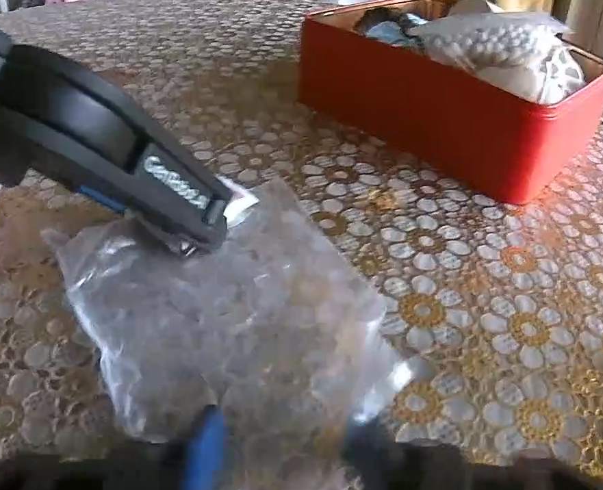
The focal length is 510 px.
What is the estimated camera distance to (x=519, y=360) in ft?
0.636

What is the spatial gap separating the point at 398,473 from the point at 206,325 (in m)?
0.104

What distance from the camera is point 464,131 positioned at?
0.900 feet

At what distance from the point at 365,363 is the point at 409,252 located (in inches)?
3.28

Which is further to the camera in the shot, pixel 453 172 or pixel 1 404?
pixel 453 172

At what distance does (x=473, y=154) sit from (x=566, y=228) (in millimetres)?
69

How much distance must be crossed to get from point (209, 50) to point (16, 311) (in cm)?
32.2

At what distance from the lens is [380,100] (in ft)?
1.007

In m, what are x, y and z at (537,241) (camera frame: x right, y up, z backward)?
(0.127, 0.004, -0.255)

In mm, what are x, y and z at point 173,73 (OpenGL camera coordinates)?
(-105, 145, -400)

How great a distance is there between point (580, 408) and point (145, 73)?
39.2 centimetres

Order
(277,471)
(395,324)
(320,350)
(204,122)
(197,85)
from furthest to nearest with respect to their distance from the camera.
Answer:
(197,85), (204,122), (395,324), (320,350), (277,471)

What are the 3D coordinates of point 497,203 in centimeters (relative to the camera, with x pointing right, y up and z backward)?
(11.3, 2.6, -27.8)

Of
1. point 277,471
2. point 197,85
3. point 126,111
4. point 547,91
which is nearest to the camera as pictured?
point 126,111

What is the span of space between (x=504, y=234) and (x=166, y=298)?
0.176m

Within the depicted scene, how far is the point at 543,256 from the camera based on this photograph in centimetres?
24.6

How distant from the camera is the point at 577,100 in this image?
266 mm

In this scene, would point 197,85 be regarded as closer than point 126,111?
No

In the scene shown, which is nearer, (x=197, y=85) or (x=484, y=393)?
(x=484, y=393)

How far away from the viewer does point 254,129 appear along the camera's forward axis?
32.5 cm

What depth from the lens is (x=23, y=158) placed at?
11.7cm

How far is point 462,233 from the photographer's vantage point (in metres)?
0.255

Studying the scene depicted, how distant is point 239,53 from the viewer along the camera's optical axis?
0.438m
